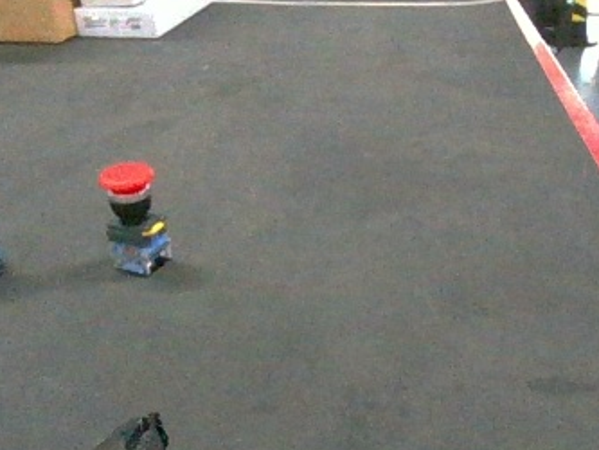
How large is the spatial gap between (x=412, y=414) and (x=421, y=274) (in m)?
0.16

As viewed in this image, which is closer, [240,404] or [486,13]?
[240,404]

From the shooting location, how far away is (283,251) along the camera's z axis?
0.59 m

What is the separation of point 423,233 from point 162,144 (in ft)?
1.13

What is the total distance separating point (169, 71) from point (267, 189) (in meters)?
0.45

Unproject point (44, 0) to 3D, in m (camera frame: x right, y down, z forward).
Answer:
(-0.391, -0.345, 1.197)

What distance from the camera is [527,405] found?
16.01 inches

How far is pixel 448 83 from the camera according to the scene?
0.99m

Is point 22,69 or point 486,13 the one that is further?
point 486,13

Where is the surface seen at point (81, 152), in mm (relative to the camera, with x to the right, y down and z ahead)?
(-231, -77, 816)

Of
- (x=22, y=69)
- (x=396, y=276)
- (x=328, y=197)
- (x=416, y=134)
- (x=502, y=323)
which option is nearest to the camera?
(x=502, y=323)

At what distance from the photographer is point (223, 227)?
0.63 meters

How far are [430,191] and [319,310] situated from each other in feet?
0.77

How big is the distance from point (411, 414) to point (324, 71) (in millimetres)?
733

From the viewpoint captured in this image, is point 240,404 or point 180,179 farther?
point 180,179

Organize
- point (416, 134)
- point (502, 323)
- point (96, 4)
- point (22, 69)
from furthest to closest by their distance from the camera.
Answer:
point (96, 4) → point (22, 69) → point (416, 134) → point (502, 323)

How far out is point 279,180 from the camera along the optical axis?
72.7cm

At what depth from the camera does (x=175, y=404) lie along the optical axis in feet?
1.41

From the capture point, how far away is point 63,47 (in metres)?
1.20

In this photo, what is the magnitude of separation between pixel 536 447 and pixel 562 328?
12.1cm

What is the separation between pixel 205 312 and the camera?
1.688 ft

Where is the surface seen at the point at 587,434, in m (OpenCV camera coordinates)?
(0.161, 0.118, 0.384)

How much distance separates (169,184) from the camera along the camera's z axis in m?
0.72
